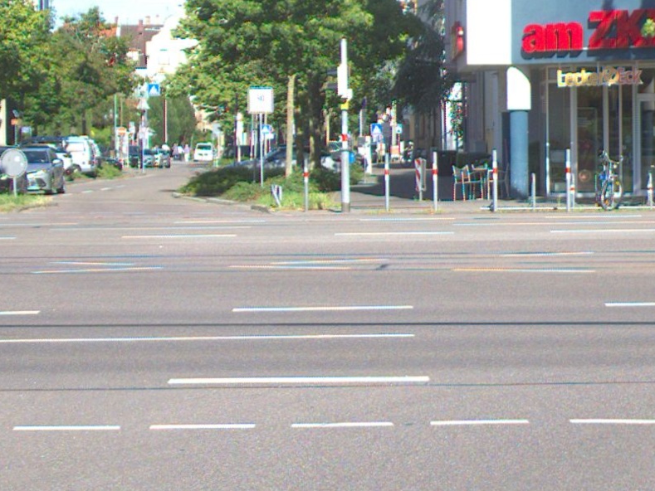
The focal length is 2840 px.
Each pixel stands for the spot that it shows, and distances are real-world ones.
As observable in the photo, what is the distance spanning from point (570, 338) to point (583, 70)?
42.6m

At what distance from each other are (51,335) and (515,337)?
3423mm

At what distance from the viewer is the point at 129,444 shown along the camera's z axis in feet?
46.2

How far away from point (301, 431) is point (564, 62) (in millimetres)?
50039

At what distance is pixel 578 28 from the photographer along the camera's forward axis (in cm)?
6199

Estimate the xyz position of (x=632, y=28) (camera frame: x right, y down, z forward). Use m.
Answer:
(6.55, -4.64, 60.88)

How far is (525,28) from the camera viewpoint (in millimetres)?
62884

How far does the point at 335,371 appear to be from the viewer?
1765cm

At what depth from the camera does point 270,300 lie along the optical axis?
24378 mm

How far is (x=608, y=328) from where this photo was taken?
2063cm

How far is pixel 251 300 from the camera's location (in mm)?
24161

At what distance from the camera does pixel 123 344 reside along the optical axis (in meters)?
20.0

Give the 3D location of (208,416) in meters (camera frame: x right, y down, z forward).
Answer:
(-0.64, 0.91, 15.32)

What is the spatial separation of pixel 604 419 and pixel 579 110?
50.1 meters

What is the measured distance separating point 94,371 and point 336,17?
5854cm

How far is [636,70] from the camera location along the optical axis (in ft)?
201

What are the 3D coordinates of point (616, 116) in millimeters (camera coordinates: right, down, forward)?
(6546, -2915, 64346)
